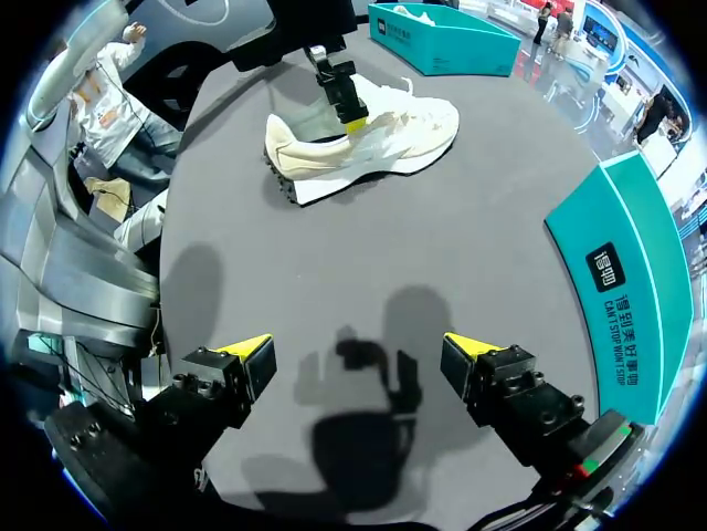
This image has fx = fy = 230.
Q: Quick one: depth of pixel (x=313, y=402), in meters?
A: Around 0.222 meters
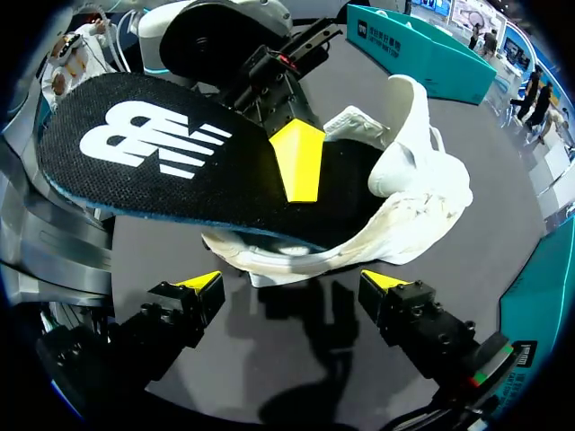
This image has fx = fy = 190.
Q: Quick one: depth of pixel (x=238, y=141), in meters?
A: Around 0.079 meters
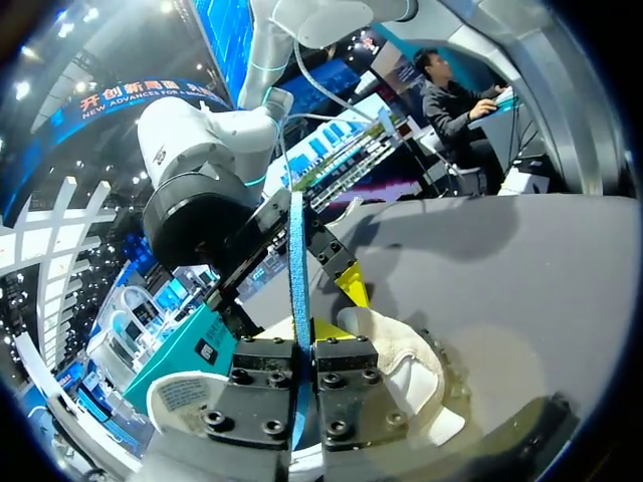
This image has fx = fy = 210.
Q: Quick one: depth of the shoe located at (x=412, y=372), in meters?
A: Around 0.082 meters
